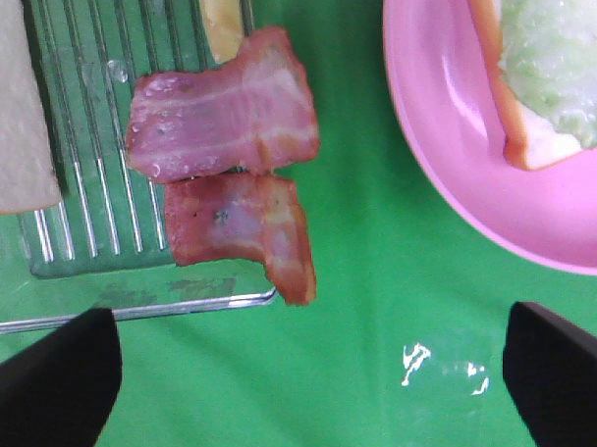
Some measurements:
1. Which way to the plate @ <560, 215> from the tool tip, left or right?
Right
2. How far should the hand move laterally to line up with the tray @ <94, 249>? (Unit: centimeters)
Left: 10.4 centimeters
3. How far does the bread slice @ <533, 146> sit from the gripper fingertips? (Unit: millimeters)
Roughly 147 millimeters
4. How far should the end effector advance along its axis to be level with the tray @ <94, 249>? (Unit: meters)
Roughly 0.116 meters
